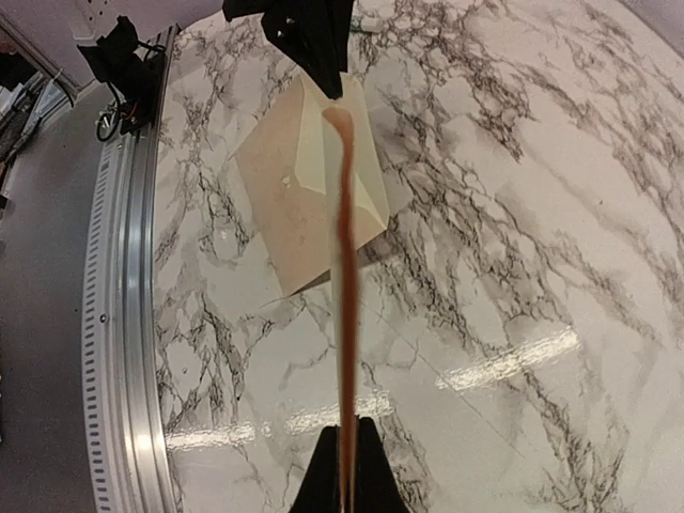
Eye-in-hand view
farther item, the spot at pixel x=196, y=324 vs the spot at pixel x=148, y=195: spot at pixel x=148, y=195
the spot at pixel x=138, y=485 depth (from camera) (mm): 279
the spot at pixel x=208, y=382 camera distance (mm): 299
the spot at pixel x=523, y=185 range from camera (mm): 284
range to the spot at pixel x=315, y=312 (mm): 297
